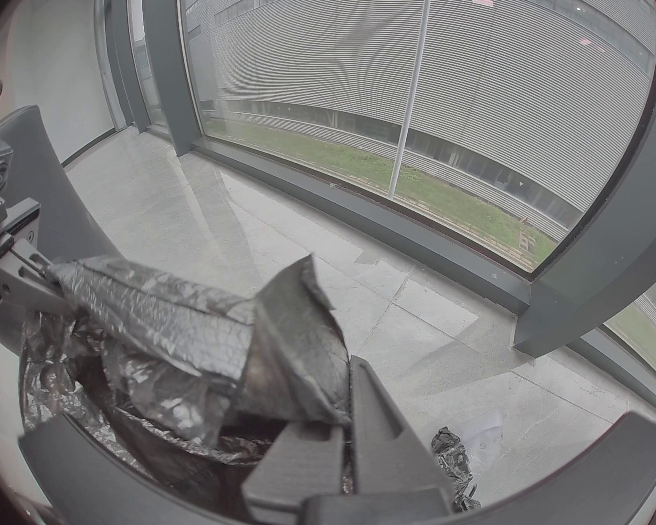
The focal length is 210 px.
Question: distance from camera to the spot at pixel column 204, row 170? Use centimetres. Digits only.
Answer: 72.6

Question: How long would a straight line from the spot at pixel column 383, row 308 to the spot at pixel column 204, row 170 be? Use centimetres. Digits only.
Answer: 83.7

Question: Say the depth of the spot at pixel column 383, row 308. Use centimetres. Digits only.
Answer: 37.2

